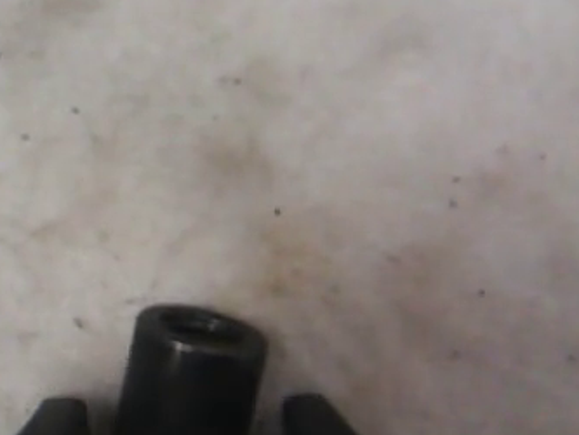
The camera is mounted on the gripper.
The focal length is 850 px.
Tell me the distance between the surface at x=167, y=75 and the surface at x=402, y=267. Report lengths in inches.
about 1.6 in
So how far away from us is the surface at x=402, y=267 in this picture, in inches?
about 4.7 in
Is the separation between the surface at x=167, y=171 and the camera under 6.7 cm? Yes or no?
no
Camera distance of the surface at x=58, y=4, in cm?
about 11.1 cm
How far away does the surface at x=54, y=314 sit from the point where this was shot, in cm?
about 11.7 cm
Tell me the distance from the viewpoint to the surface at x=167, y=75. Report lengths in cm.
about 11.3 cm
